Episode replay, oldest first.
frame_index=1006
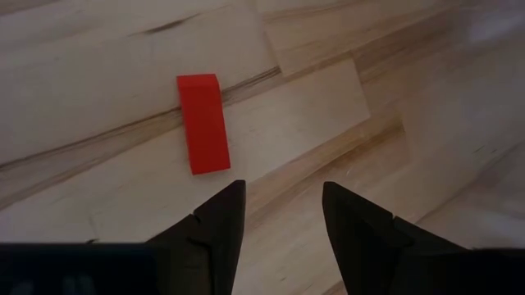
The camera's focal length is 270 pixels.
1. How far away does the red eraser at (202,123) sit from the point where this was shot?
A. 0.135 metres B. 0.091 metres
A
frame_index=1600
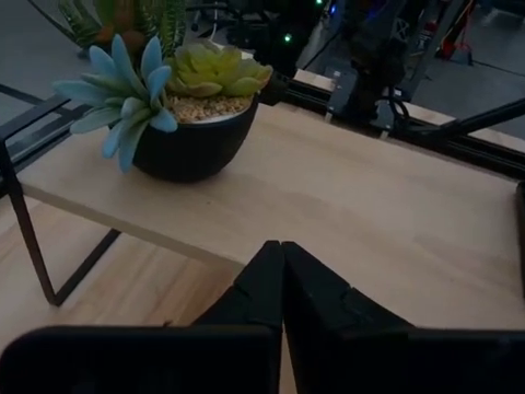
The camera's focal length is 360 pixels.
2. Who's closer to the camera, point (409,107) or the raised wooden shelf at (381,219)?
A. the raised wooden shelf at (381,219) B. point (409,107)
A
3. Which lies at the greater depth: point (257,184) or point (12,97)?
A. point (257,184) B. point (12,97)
B
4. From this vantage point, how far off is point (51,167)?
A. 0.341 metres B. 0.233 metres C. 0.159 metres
B
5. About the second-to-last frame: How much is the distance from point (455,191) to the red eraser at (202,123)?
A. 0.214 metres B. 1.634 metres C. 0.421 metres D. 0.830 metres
A
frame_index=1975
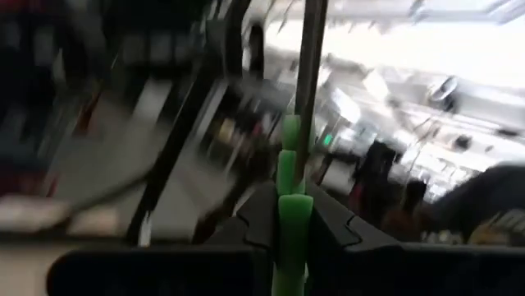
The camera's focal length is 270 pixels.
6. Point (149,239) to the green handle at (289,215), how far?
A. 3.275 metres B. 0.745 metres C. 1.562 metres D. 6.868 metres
B
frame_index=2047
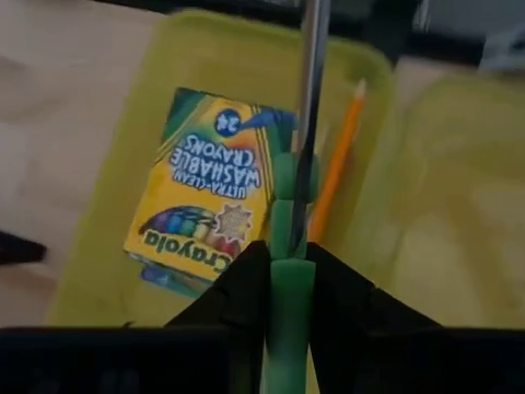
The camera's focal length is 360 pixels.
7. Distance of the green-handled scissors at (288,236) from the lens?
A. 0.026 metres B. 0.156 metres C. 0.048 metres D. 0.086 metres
D
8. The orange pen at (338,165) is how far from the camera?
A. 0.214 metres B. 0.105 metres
A
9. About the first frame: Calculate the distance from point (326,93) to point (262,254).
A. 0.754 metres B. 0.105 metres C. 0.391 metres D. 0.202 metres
B
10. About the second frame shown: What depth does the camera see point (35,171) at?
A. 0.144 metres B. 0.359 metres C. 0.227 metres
C
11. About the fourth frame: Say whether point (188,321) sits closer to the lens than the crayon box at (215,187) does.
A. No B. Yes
B
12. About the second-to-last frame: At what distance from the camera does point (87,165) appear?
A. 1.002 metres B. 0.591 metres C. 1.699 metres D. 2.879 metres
D
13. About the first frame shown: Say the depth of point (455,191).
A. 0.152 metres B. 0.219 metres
B
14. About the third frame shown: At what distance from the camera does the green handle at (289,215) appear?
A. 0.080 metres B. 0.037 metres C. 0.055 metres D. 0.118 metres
A
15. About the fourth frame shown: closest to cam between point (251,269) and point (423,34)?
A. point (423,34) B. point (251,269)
B
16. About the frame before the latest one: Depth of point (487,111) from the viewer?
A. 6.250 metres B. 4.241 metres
B
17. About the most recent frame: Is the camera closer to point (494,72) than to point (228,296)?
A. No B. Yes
A
